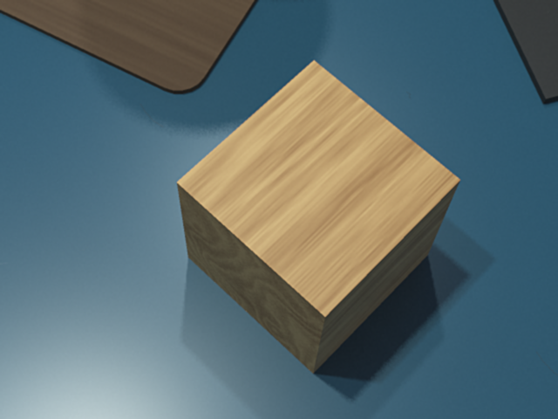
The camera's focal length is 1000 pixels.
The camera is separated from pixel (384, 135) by 287 millimetres.
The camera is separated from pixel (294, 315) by 285 millimetres.
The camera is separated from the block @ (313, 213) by 276 millimetres.
